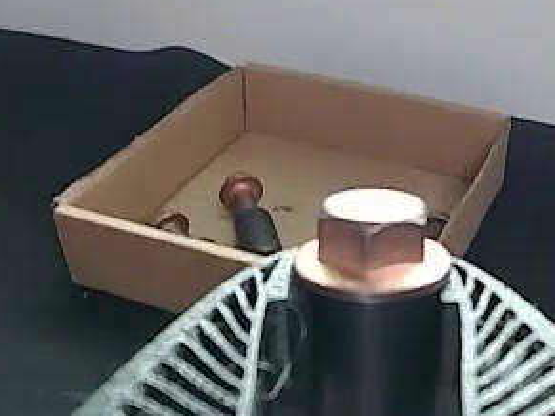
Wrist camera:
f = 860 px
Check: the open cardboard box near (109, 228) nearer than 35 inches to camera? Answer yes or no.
yes
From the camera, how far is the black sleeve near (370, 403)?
about 4.8 inches
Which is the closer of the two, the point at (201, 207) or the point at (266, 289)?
the point at (266, 289)
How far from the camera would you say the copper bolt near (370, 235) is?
about 4.7 inches
